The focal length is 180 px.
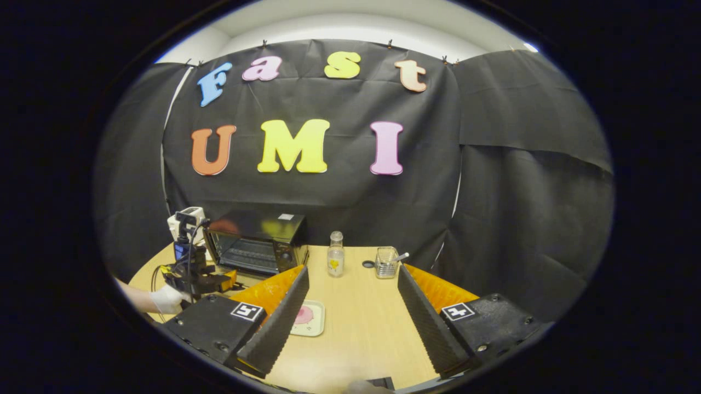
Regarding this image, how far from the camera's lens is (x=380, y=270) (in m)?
0.550

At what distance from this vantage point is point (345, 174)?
80.4 cm

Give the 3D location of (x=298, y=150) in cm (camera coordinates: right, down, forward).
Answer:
(-25.2, -27.5, 76.9)

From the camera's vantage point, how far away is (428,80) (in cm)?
72.6

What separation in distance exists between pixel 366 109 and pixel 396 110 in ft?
0.512

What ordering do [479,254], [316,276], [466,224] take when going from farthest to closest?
[466,224]
[479,254]
[316,276]

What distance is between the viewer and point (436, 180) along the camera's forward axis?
82.3 centimetres

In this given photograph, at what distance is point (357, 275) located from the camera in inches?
22.15

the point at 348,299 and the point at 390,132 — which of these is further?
the point at 390,132

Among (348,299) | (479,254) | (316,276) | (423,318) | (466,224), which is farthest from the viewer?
(466,224)

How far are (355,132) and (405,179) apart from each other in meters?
0.354

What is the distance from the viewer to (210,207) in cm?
71.7

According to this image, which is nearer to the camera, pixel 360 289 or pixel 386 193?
pixel 360 289

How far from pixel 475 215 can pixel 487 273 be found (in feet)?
1.095

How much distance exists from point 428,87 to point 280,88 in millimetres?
837

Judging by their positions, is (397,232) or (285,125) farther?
(397,232)

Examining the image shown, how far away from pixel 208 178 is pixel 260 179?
33.4cm

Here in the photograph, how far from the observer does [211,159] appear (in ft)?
2.187

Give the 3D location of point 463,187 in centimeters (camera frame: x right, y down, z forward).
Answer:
(59.2, -8.4, 78.4)

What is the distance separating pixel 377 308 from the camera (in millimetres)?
407

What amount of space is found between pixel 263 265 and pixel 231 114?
840mm

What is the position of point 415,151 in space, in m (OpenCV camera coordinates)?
(0.321, -0.285, 0.804)

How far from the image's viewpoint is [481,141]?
0.636 m
